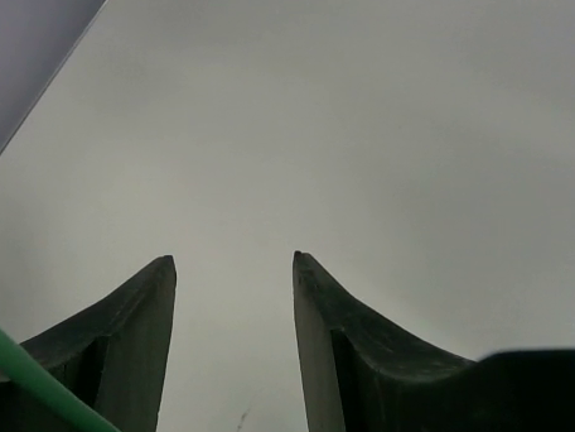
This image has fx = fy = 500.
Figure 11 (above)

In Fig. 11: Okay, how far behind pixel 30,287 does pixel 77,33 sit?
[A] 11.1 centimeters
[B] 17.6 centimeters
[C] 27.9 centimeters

[B]

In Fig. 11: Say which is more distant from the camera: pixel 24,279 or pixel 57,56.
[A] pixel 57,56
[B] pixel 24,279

[A]

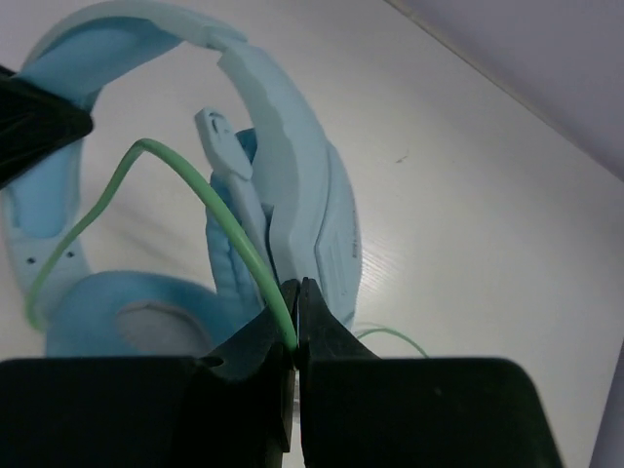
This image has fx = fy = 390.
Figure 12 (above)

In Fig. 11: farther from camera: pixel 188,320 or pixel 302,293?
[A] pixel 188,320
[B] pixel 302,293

[A]

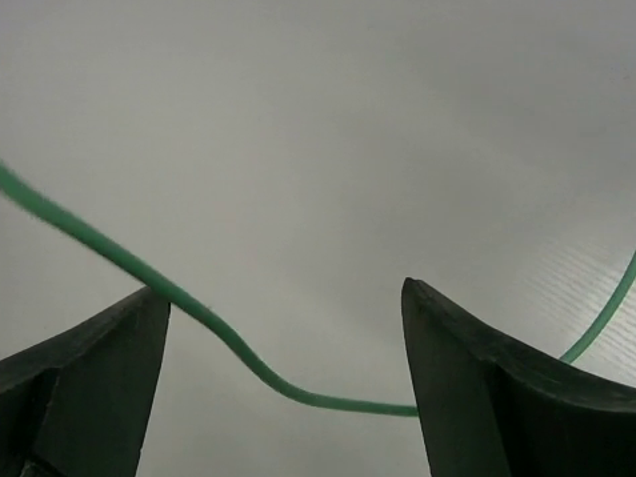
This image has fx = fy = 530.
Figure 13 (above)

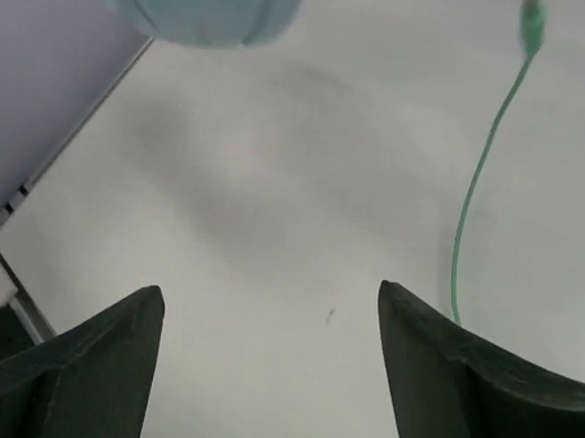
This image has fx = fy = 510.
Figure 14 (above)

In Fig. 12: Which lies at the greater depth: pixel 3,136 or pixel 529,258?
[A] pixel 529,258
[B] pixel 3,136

[A]

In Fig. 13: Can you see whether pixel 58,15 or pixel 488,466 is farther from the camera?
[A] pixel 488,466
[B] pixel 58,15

[B]

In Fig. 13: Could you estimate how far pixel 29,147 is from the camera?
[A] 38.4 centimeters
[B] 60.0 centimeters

[A]

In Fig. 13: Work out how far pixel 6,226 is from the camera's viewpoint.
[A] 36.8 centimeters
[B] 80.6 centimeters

[A]

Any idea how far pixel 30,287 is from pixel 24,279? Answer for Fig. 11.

1.5 centimeters

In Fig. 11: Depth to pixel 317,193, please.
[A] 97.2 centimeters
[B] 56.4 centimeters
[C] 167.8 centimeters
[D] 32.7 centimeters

[D]

